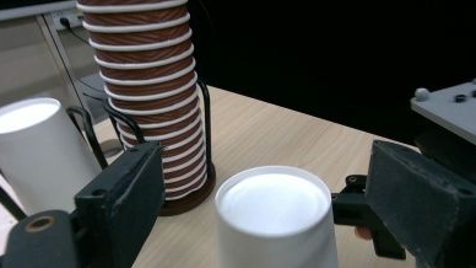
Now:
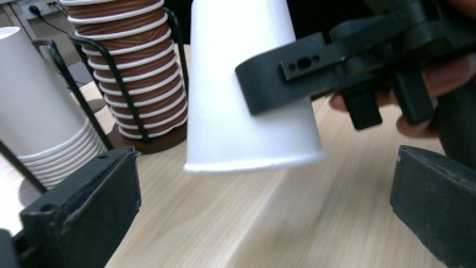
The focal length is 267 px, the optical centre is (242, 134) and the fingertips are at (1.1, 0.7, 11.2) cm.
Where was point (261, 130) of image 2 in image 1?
out of view
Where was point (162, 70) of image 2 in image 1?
[187, 142]
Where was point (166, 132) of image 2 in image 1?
[183, 196]
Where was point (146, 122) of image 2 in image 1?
[166, 187]
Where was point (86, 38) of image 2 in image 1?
[119, 112]
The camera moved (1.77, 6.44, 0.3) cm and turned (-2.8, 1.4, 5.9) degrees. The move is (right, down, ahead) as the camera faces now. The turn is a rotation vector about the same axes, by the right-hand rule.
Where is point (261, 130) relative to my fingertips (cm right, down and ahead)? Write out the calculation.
Same point in image 1: out of view, so can't triangulate
Depth by eye ≈ 11.6 cm
Right of the camera = (x - centre x) × depth / focal length = (261 - 242) × 11.6 / 267 = 0.8 cm
Down from the camera = (y - centre y) × depth / focal length = (130 - 134) × 11.6 / 267 = -0.2 cm
From the fingertips = (right, down, depth) - fingertips = (0.8, -0.2, 11.6) - (1.1, 0.7, 11.2) = (-0.3, -0.9, 0.4) cm
Between the fingers? maybe
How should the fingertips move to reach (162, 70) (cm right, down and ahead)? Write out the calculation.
Same point in image 1: (187, 142)
Lens distortion: small
Corrected for the turn = (187, 142) rotated by (2.8, -1.4, -5.9) degrees = (181, 135)
Disparity in y = 135 - 70 = 65 px
Pixels from centre = 135 - 134 = 1 px
Depth = (focal length × move down - pixels from centre × move ahead) / disparity = (267 × 6.44 - 1 × 0.3) / 65 = (1719.48 - 0.3) / 65 = 1719.18 / 65 = 26.4 cm
Right of the camera = (x - centre x) × depth / focal length = (162 - 242) × 26.4 / 267 = -7.9 cm
Down from the camera = (y - centre y) × depth / focal length = (70 - 134) × 26.4 / 267 = -6.3 cm
From the fingertips = (right, down, depth) - fingertips = (-7.9, -6.3, 26.4) - (1.1, 0.7, 11.2) = (-9.0, -7.0, 15.2) cm
Between the fingers? no
